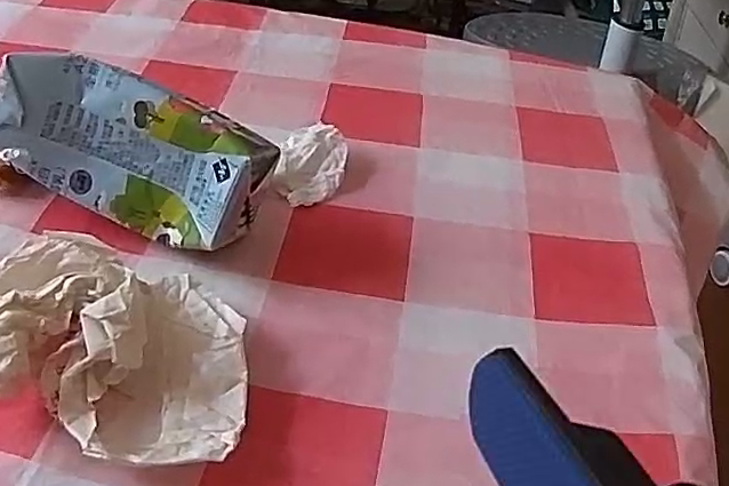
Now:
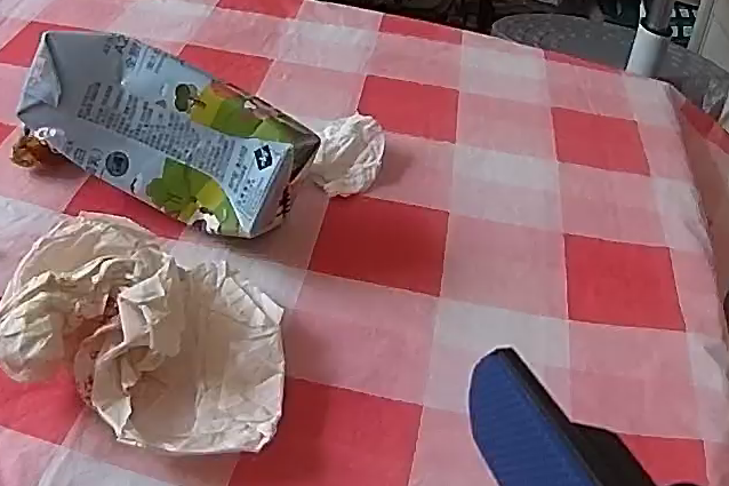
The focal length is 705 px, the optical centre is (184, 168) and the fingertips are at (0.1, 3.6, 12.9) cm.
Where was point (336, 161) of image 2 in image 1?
[299, 170]
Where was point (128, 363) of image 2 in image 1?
[93, 377]
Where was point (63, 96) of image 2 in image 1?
[25, 117]
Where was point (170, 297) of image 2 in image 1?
[132, 311]
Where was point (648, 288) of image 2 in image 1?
[616, 283]
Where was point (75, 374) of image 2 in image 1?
[42, 390]
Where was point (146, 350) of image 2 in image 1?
[110, 364]
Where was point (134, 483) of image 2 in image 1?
out of view
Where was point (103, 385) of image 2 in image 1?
[69, 400]
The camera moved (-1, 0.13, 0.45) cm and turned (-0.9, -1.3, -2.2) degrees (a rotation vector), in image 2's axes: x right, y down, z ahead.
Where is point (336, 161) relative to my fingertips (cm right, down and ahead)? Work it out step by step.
Match in image 1: (299, 170)
Lens distortion: too large to triangulate
Depth by eye ≈ 33.0 cm
Right of the camera = (x − centre x) × depth ÷ focal length = (336 − 184) × 33.0 ÷ 705 = 7.1 cm
Down from the camera = (y − centre y) × depth ÷ focal length = (161 − 168) × 33.0 ÷ 705 = -0.3 cm
Offset = (right, down, depth) − fingertips = (7.1, -0.3, 33.0) − (0.1, 3.6, 12.9) = (7.0, -3.9, 20.1) cm
Between the fingers? no
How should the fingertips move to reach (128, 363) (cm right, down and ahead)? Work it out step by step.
Match in image 1: (93, 377)
Lens distortion: too large to triangulate
Depth by eye ≈ 22.9 cm
Right of the camera ≈ -1.9 cm
Down from the camera ≈ 6.5 cm
Offset = (right, down, depth) − fingertips = (-1.9, 6.5, 22.9) − (0.1, 3.6, 12.9) = (-2.0, 2.9, 10.0) cm
Between the fingers? no
